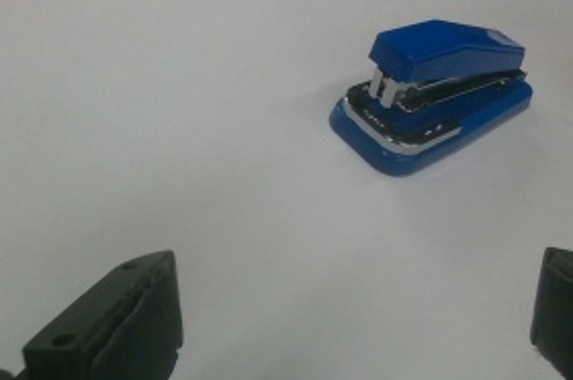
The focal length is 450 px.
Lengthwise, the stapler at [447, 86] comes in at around 0.109 m.
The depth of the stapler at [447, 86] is 0.232 m.
